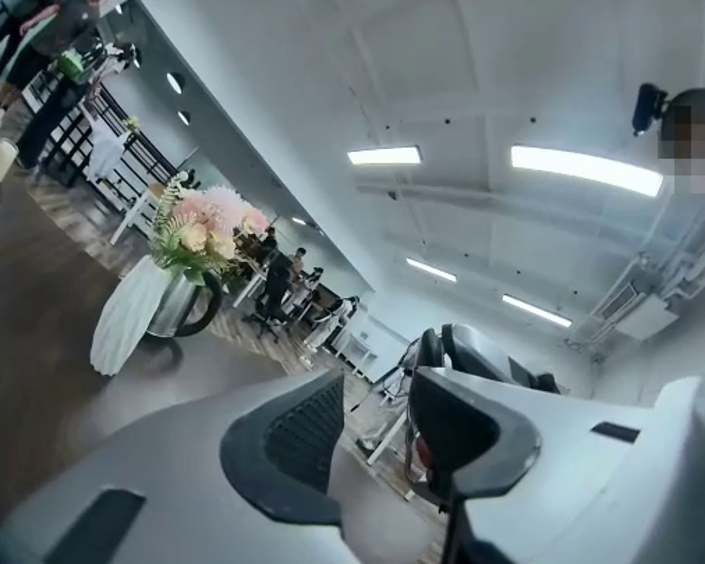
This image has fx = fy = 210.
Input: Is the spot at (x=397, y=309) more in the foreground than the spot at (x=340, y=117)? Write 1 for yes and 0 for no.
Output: 0
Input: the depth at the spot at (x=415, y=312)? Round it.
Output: 511 cm
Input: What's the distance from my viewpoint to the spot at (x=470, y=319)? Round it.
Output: 442 cm
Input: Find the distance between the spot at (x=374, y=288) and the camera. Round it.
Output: 588 cm
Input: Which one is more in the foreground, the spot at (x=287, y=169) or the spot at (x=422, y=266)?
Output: the spot at (x=287, y=169)
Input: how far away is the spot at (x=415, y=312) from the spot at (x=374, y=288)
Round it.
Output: 137 cm
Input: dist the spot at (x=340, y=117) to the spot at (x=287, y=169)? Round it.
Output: 131 cm
